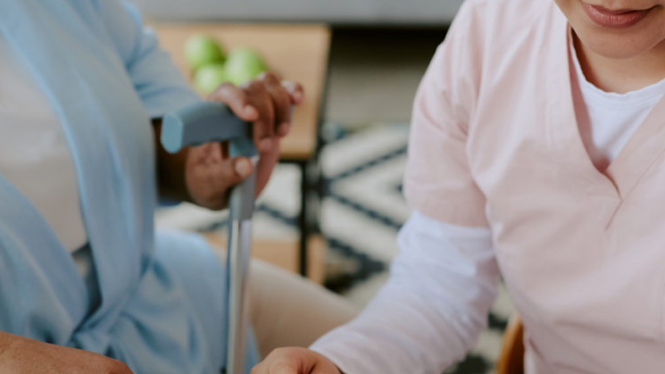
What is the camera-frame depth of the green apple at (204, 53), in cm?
215.4
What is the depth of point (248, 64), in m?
2.008
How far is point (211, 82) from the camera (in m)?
2.049
